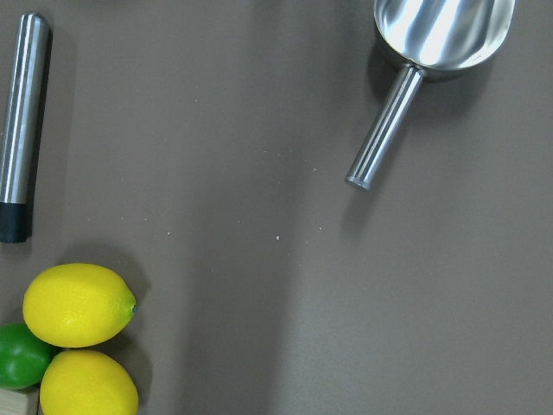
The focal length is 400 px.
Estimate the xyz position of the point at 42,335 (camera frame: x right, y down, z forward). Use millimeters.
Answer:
(-182, 101, 310)

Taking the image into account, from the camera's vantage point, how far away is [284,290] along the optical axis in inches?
13.36

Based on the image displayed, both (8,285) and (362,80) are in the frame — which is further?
(8,285)

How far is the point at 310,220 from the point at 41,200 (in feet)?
0.823

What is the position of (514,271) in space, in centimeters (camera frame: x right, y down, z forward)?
(18.7, 5.2, 31.4)

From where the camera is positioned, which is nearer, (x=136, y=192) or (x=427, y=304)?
(x=427, y=304)

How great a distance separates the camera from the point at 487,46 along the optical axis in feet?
0.921

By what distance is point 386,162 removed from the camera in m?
0.328

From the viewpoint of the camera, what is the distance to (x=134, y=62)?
35.9cm

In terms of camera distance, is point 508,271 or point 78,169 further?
point 78,169

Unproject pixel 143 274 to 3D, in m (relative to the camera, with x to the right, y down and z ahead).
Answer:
(-0.119, 0.061, 0.357)

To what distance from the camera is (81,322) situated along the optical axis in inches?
12.01

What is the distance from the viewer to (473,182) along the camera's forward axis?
31.8cm

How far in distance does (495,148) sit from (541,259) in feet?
0.309

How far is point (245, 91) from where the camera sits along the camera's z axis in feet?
1.129

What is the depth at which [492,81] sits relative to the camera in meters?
0.316

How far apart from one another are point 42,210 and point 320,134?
265 millimetres

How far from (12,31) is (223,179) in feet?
0.820

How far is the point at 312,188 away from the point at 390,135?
3.30 inches

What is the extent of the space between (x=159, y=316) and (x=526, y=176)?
326mm

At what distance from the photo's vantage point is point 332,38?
0.334 meters
